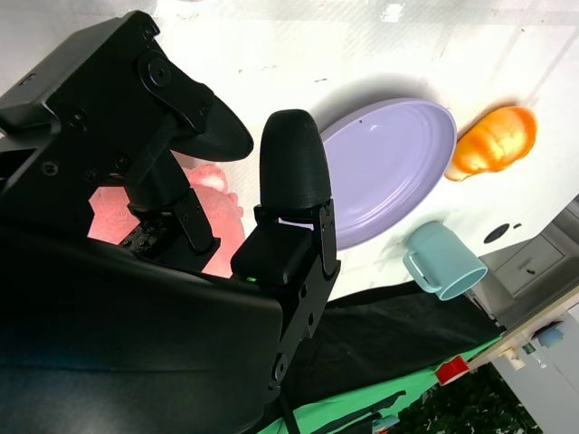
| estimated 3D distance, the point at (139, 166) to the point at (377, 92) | 27 cm |
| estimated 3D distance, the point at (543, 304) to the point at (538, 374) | 61 cm |
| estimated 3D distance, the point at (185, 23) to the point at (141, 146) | 16 cm |
